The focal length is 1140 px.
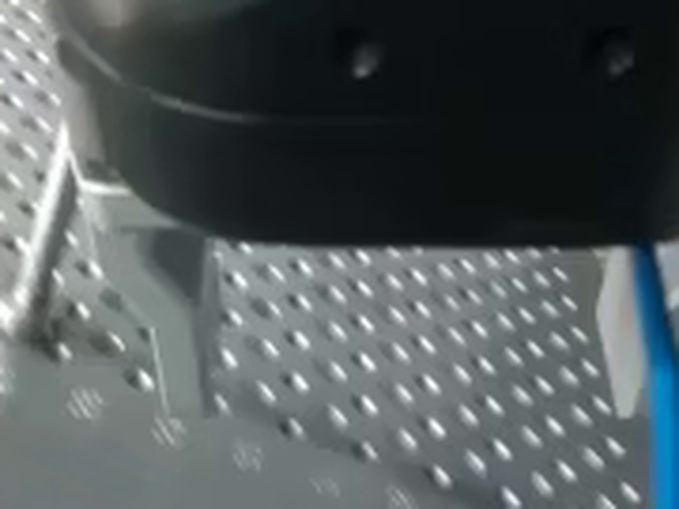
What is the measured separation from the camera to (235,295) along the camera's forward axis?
327 millimetres

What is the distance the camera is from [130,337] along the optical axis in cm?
29.1

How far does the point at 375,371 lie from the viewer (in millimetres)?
321

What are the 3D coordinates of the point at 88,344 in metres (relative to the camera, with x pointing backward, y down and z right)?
(-0.283, 0.022, -0.062)

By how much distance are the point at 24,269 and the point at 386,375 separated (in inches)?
4.17

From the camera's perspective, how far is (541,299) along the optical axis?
401mm

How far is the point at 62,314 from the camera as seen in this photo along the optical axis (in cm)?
28.8

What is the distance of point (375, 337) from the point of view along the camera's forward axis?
0.34 m

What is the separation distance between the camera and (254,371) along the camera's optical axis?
0.30 meters

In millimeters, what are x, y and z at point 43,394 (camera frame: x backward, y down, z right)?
(-261, 32, -68)

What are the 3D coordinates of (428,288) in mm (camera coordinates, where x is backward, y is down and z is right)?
(-376, 11, 29)

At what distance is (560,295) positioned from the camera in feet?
1.34

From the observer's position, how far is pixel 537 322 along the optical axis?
38.5 cm
